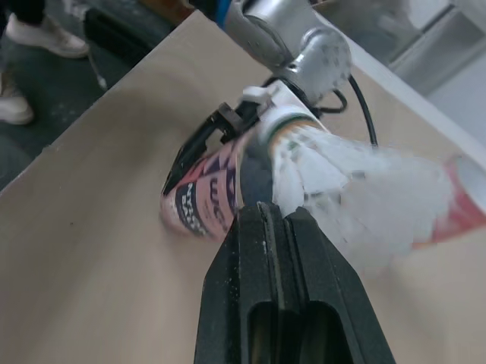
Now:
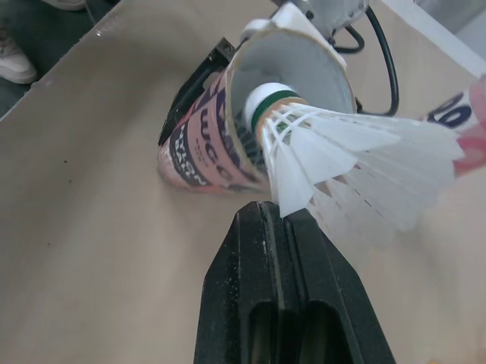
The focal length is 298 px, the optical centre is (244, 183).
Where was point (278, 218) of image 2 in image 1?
on the gripper
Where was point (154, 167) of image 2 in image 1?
[156, 216]
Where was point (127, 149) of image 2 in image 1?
[131, 198]
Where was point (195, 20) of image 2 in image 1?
[198, 81]
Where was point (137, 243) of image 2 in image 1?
[136, 292]
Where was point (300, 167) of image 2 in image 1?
moved
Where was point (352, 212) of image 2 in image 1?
hidden
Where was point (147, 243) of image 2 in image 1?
[146, 291]
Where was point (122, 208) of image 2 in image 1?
[123, 256]
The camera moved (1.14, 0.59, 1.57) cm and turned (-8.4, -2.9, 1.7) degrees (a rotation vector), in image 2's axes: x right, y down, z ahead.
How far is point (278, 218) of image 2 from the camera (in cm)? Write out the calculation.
Same point in image 1: it moves with the camera, so can't triangulate
Estimated depth ≈ 7.8 cm
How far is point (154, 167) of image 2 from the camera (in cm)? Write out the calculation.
Same point in image 1: (156, 216)
Lens distortion: small
Without the rotation = (156, 216) rotated by (8.4, 2.9, -1.7) degrees = (173, 174)
Disparity in x = 173 − 154 = 19 px
Pixels from centre = 173 − 244 = -71 px
Depth = (focal length × move right − pixels from centre × move ahead) / disparity = (298 × 1.14 − (-71) × 1.57) / 19 = (339.72 − (-111.47)) / 19 = 451.19 / 19 = 23.7 cm
